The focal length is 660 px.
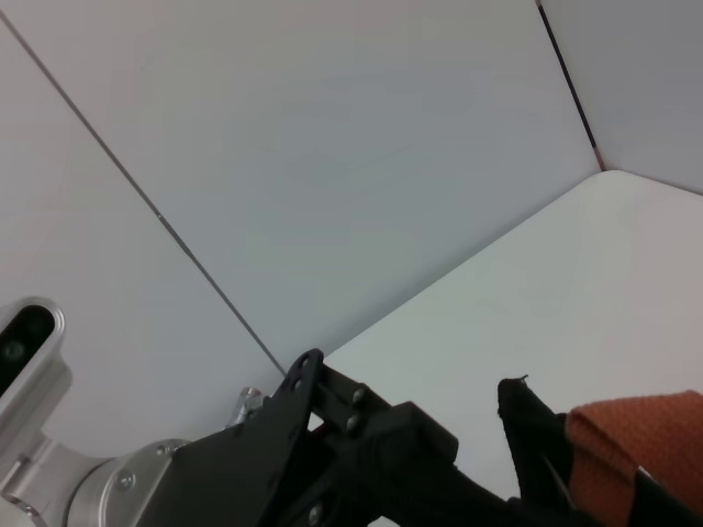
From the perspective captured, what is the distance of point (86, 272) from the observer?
0.610m

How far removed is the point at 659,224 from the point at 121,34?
496 mm

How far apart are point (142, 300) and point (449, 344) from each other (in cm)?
29.4

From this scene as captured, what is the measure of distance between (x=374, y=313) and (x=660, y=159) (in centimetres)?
32.3

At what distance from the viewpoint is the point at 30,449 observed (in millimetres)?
299

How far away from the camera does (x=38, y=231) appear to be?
584 mm

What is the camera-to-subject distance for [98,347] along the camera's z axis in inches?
25.12

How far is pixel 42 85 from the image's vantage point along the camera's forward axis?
544 mm

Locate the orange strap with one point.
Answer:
[632,440]

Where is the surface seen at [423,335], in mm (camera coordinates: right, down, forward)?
(63, 69, 654)

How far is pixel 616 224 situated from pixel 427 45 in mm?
250

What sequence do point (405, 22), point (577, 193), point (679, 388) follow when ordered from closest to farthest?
1. point (679, 388)
2. point (405, 22)
3. point (577, 193)

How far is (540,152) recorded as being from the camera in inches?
28.39

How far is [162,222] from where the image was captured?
61.6 cm

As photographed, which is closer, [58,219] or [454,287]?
[58,219]

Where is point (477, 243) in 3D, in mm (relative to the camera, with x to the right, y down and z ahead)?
(131, -24, 737)

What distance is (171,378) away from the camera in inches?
26.55

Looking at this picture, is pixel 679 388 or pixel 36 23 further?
pixel 36 23
